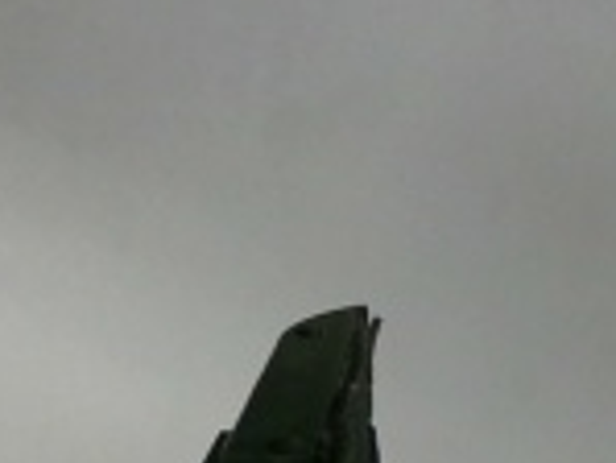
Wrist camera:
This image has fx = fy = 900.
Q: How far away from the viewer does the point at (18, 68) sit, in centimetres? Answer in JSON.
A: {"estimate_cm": 25.6}
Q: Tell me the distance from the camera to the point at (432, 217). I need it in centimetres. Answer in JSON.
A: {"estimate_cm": 21.2}
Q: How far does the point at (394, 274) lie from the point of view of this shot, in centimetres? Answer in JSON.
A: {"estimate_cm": 21.3}
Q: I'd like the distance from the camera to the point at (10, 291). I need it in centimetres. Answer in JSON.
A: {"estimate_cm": 25.1}
